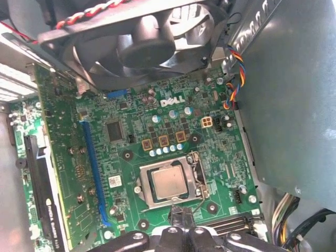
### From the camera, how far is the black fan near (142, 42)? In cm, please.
11.9 cm.

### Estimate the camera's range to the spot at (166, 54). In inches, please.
5.4 in.

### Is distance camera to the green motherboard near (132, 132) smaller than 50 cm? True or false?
True.

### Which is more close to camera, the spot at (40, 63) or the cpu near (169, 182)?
The spot at (40, 63).

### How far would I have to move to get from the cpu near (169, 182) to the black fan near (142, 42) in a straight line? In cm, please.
14.5 cm.

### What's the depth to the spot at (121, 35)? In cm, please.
11.4 cm.

